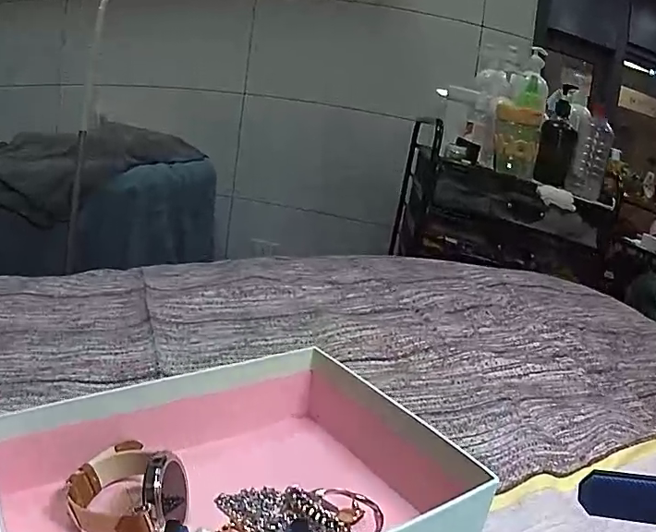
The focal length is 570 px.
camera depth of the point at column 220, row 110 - 1.52 metres
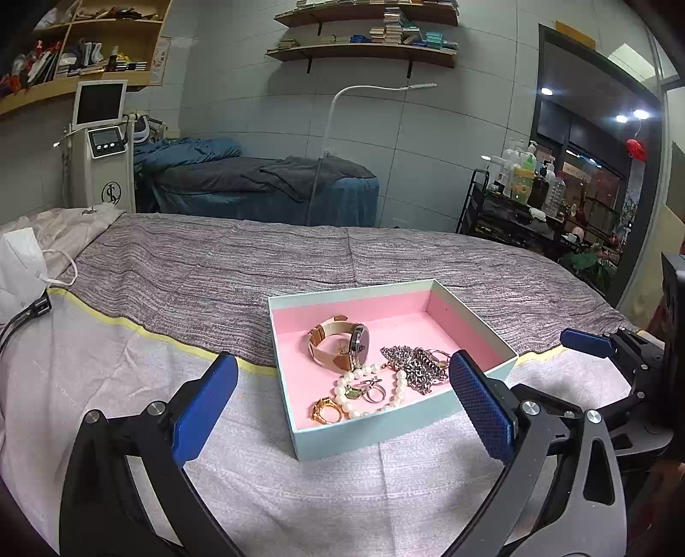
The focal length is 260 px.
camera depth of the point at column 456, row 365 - 0.10 metres
